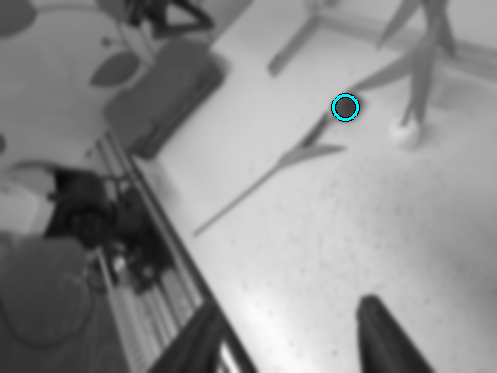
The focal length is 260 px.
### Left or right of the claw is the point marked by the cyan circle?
Right.

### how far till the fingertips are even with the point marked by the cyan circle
31.4 cm.

